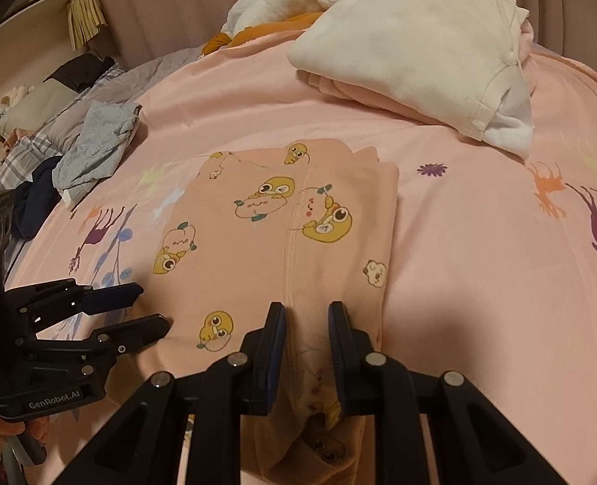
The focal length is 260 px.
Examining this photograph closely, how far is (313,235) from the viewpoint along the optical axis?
145 millimetres

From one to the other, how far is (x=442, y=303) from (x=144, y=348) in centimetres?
18.6

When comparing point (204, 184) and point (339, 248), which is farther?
point (204, 184)

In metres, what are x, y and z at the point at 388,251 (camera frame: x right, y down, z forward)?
(0.046, 0.004, 0.126)

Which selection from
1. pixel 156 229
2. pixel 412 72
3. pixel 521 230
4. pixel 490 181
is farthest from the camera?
pixel 156 229

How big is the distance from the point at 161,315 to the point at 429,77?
294 mm

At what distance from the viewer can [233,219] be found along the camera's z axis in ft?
0.591

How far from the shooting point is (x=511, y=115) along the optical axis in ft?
0.510

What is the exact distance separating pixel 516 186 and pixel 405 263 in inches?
5.23

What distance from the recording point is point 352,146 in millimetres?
230

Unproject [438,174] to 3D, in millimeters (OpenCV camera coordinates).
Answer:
(112, -56, 180)

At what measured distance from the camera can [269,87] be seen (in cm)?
32.6

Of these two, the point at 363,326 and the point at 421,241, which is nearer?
the point at 363,326

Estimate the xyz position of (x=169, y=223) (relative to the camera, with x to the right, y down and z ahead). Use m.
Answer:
(-0.113, -0.017, 0.204)

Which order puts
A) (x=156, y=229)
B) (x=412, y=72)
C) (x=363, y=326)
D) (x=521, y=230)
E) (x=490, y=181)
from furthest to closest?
(x=156, y=229), (x=412, y=72), (x=490, y=181), (x=521, y=230), (x=363, y=326)

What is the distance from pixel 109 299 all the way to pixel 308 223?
0.161m

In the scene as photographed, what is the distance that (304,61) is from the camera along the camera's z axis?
0.259 metres

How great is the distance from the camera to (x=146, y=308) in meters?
0.160

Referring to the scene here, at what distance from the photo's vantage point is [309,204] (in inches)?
6.44

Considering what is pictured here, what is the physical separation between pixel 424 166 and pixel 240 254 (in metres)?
0.161

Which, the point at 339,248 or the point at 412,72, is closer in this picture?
the point at 339,248

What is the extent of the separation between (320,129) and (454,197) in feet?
0.539

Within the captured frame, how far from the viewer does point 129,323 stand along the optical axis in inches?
5.02
